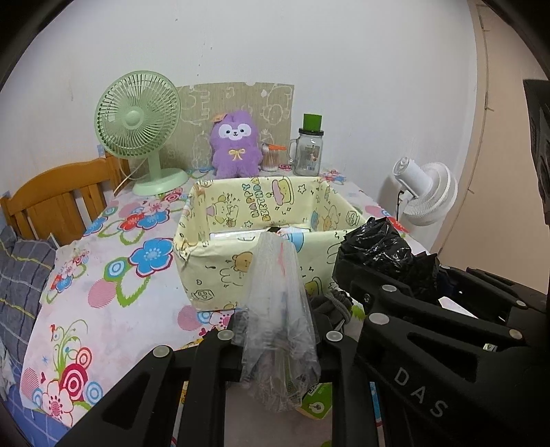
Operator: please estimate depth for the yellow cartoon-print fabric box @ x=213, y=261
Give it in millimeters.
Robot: ~173 millimeters.
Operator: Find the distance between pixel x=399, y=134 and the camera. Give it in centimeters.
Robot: ~69.9 centimeters.
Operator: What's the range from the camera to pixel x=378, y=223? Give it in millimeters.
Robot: ~119 millimeters.
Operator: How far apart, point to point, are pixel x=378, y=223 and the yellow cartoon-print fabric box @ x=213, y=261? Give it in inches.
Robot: ~5.2 inches.
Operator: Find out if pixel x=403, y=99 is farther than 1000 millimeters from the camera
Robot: Nope.
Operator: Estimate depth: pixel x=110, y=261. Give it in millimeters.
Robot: ~268 millimeters.
